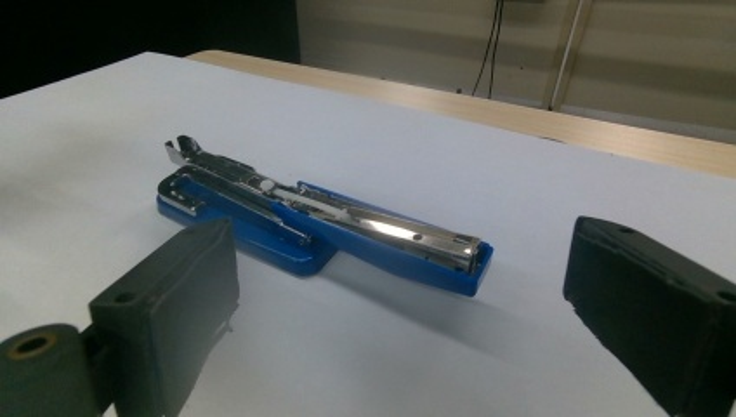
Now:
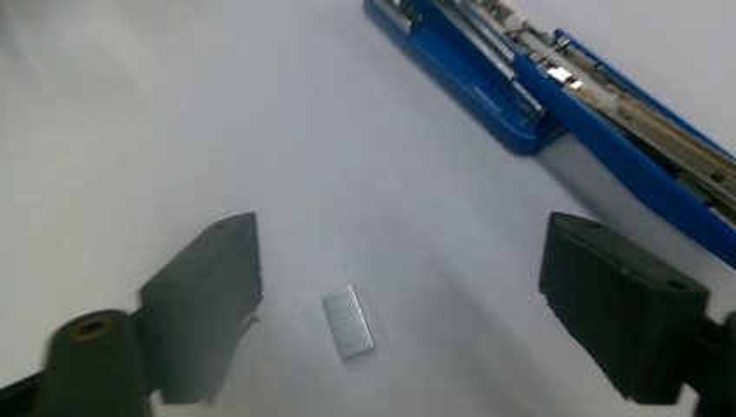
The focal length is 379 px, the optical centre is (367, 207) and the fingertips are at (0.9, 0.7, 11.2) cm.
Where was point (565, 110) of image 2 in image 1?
[318, 229]
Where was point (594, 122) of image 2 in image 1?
[336, 230]
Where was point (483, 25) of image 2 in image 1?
[246, 193]
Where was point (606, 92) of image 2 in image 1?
[339, 209]
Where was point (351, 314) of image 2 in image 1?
out of view
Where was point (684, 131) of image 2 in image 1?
[390, 216]
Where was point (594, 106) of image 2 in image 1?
[332, 220]
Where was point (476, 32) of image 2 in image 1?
[245, 199]
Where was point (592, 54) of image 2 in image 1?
[325, 190]
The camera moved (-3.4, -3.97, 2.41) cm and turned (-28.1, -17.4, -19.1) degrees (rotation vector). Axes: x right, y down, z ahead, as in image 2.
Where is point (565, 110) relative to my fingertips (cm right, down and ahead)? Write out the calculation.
Match in image 1: (318, 229)
Lens distortion: small
Corrected for the turn = (318, 229) rotated by (28.1, 17.4, 19.1) degrees = (464, 35)
Parallax in x = 464 - 565 = -101 px
Pixels from centre = 464 - 367 = 97 px
Depth = (focal length * move right - pixels from centre * move ahead) / parallax = (379 * (-3.4) - 97 * 2.41) / (-101) = (-1288.6 - 233.77) / (-101) = -1522.37 / (-101) = 15.1 cm
Right of the camera = (x - centre x) * depth / focal length = (565 - 367) * 15.1 / 379 = 7.9 cm
Down from the camera = (y - centre y) * depth / focal length = (110 - 207) * 15.1 / 379 = -3.9 cm
Offset = (right, down, depth) - fingertips = (7.9, -3.9, 15.1) - (0.9, 0.7, 11.2) = (7.0, -4.6, 3.9) cm
Between the fingers? no
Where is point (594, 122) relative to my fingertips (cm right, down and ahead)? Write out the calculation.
Match in image 1: (336, 230)
Lens distortion: small
Corrected for the turn = (336, 230) rotated by (28.1, 17.4, 19.1) degrees = (483, 42)
Parallax in x = 483 - 594 = -111 px
Pixels from centre = 483 - 367 = 116 px
Depth = (focal length * move right - pixels from centre * move ahead) / parallax = (379 * (-3.4) - 116 * 2.41) / (-111) = (-1288.6 - 279.56) / (-111) = -1568.16 / (-111) = 14.1 cm
Right of the camera = (x - centre x) * depth / focal length = (594 - 367) * 14.1 / 379 = 8.4 cm
Down from the camera = (y - centre y) * depth / focal length = (122 - 207) * 14.1 / 379 = -3.2 cm
Offset = (right, down, depth) - fingertips = (8.4, -3.2, 14.1) - (0.9, 0.7, 11.2) = (7.5, -3.9, 2.9) cm
Between the fingers? no
